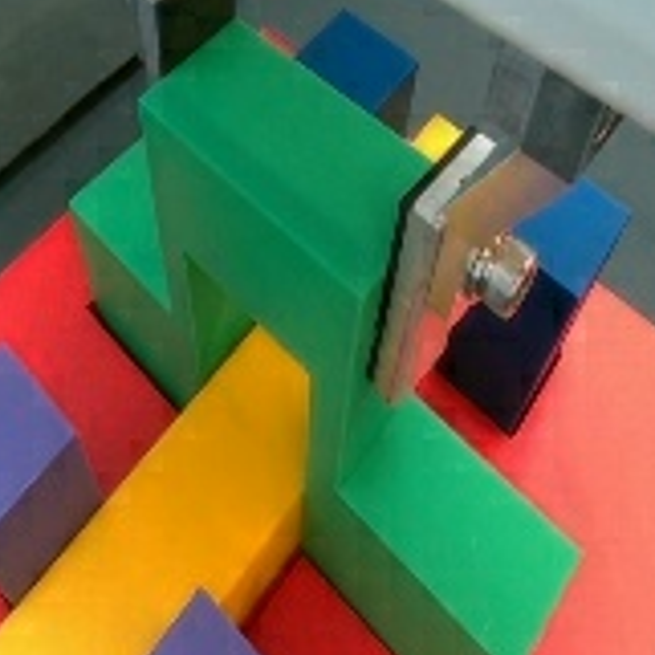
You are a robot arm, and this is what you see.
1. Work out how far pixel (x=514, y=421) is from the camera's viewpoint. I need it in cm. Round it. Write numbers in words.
twenty-one centimetres
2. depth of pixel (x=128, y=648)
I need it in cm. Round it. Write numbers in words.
fourteen centimetres
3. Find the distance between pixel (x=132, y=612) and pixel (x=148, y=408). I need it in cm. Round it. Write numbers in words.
seven centimetres
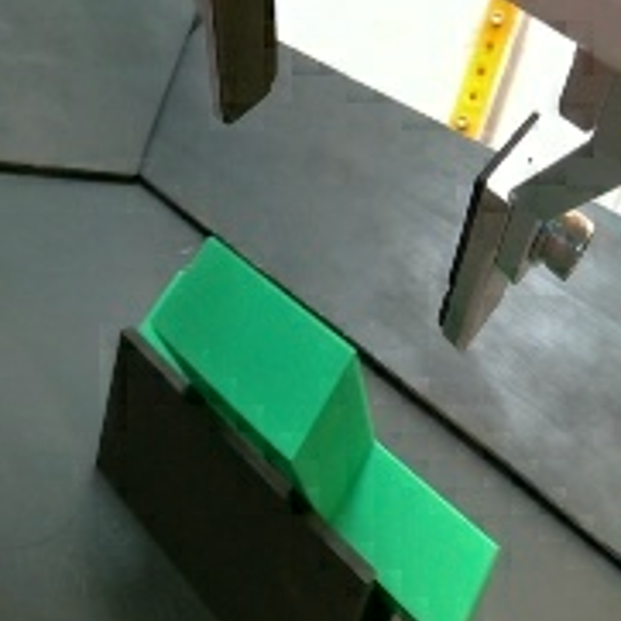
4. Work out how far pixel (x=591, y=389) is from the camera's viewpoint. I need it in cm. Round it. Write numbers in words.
thirty-seven centimetres
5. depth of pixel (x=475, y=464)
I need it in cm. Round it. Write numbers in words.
thirty-six centimetres
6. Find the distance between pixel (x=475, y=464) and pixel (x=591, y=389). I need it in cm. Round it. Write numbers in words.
nine centimetres
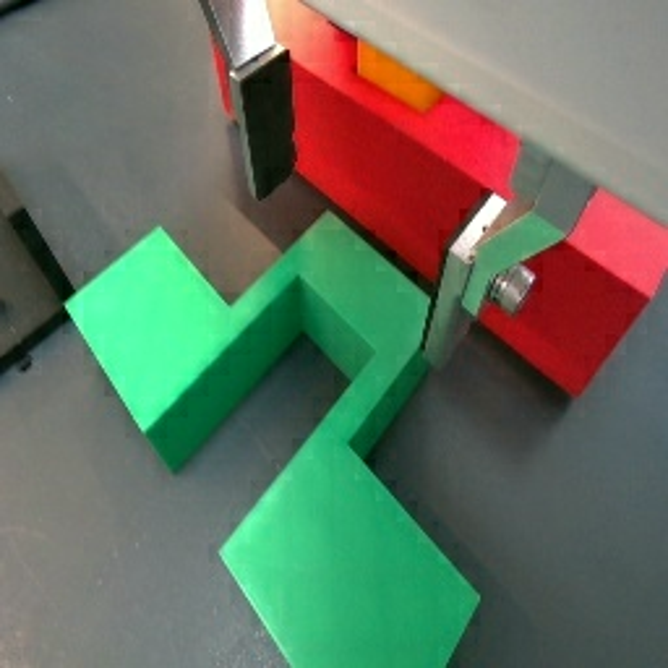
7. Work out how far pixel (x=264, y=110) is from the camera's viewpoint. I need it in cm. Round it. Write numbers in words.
sixteen centimetres
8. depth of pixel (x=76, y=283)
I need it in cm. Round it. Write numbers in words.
twenty centimetres
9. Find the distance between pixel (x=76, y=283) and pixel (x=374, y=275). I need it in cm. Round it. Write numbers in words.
fifteen centimetres
